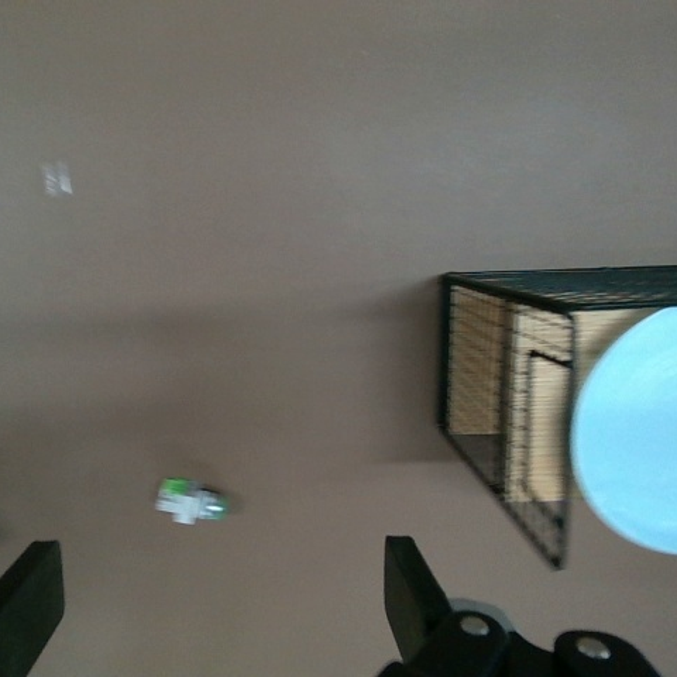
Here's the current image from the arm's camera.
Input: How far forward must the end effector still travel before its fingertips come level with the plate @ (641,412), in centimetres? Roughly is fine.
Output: approx. 21 centimetres
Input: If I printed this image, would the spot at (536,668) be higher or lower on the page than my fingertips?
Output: lower
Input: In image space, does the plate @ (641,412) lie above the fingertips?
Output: yes
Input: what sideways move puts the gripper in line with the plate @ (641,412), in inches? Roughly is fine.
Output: right: 11 inches
